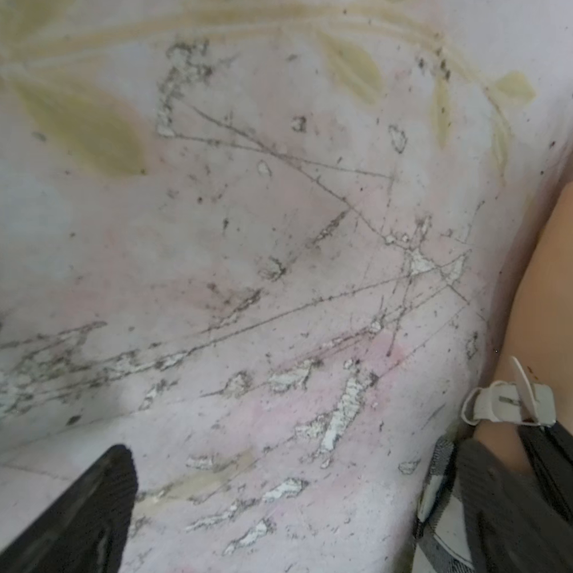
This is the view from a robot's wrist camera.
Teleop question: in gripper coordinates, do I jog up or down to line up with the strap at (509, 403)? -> Down.
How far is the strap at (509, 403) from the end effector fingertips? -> About 119 mm.
